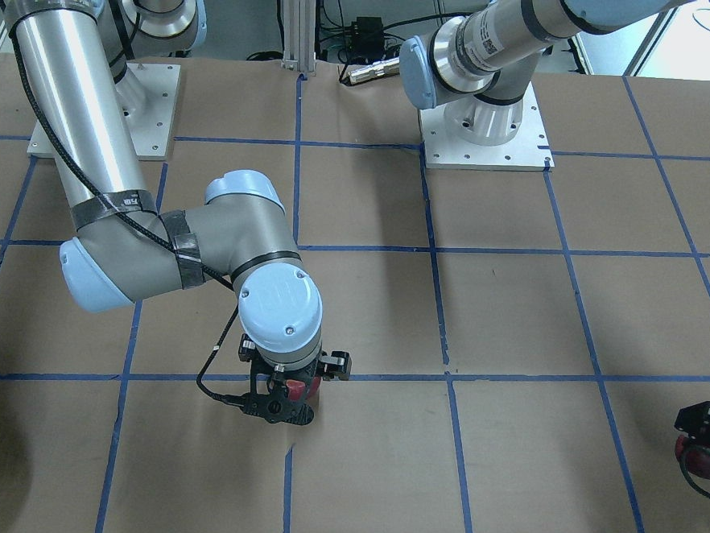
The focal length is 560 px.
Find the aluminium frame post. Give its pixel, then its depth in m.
(299, 18), 1.092 m
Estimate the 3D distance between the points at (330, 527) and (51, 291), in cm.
57.5
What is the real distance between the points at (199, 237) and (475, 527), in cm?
53.6
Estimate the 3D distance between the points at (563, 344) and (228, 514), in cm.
57.3
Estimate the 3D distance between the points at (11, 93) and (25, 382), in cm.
63.6
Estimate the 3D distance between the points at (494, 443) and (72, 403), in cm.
61.8
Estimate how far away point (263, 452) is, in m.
0.794
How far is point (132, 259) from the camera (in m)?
0.532
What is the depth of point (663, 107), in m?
1.198
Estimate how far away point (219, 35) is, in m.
2.264
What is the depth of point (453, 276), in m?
0.954
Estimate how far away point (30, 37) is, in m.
0.525
